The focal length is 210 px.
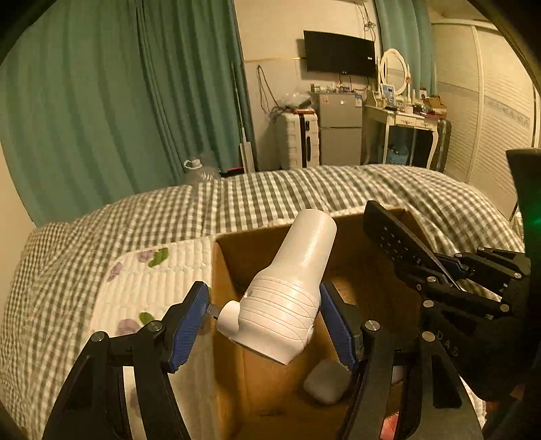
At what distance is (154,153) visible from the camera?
5.328 ft

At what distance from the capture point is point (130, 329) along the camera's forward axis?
22.2 centimetres

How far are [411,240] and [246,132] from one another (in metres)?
2.039

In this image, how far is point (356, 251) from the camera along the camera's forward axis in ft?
0.815

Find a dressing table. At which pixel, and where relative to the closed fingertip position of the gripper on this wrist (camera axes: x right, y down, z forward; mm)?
(402, 122), offset (1260, -1009, 1228)

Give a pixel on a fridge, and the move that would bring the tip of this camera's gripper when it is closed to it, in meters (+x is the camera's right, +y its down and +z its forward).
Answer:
(338, 132), offset (0.642, -0.863, 1.396)

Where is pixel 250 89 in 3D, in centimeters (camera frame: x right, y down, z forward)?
(-11.3, -131.1, 161.1)

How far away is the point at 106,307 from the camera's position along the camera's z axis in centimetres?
23.3

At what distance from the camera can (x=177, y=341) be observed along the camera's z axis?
0.221 ft

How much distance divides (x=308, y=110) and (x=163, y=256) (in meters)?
1.564

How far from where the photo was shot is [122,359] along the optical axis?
5.6 centimetres

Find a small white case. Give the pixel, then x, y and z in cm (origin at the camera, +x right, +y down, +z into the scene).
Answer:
(326, 381), at (6.3, 14.5, 15.7)

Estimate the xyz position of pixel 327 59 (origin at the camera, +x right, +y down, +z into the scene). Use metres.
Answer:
(0.601, -1.581, 1.358)

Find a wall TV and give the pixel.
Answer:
[338, 54]

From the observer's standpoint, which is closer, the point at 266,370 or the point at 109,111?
the point at 266,370

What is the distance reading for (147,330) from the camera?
0.068 m

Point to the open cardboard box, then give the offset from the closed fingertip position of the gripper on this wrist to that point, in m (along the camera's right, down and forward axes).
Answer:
(233, 257), offset (-0.030, -0.007, 0.089)

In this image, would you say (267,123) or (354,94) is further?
(267,123)

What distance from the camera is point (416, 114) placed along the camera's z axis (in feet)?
4.441

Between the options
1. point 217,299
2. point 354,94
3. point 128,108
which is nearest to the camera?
point 217,299

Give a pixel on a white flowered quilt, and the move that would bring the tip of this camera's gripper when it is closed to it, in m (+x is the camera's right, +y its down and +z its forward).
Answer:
(149,288), offset (-0.172, 0.052, 0.146)

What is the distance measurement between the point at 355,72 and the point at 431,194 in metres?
1.909

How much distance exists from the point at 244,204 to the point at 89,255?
34.6cm
